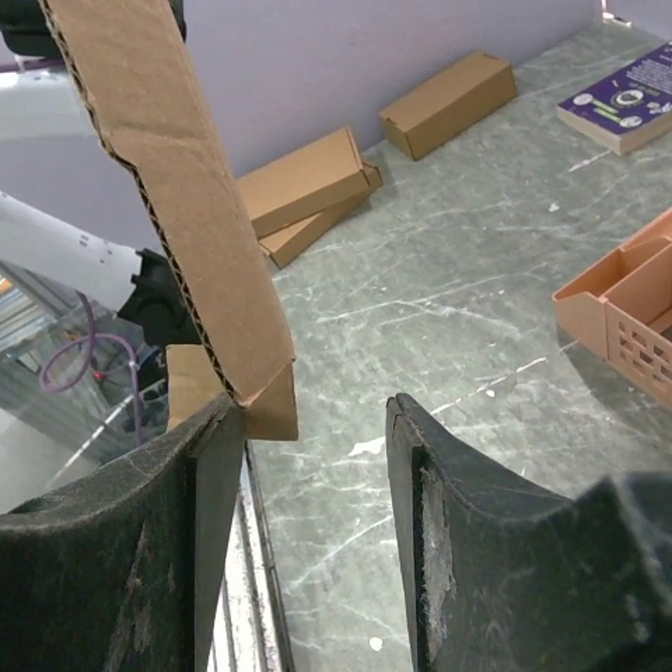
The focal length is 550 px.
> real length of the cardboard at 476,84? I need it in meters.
It comes to about 0.197 meters.
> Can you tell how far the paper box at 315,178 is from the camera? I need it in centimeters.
It's about 78.0 centimeters away.
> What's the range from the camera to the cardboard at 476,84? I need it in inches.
Maybe 30.8 inches.
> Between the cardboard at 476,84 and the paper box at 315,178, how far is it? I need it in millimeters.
I get 268 millimeters.
